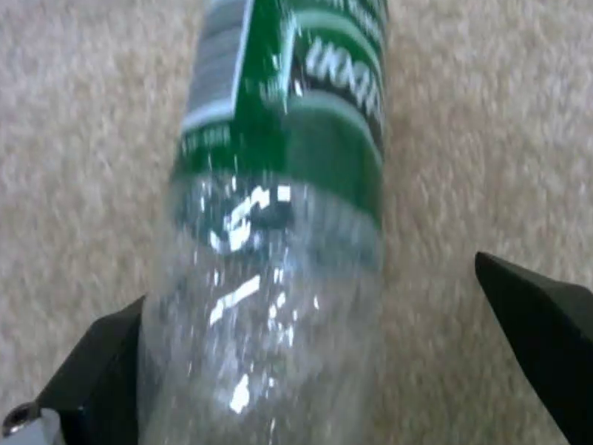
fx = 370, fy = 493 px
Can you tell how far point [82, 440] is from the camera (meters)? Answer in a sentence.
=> Measured from the camera, point [82, 440] is 0.077 m away.
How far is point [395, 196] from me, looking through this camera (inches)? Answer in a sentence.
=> Looking through the camera, point [395, 196] is about 5.4 in away.
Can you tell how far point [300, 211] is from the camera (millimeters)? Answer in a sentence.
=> The z-distance from the camera to point [300, 211] is 92 mm.
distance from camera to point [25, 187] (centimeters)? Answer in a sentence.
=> Looking through the camera, point [25, 187] is about 14.8 cm away.
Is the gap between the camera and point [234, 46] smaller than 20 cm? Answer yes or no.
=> yes
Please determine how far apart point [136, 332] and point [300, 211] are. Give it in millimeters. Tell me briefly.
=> Straight-line distance, point [136, 332] to point [300, 211]: 50 mm.
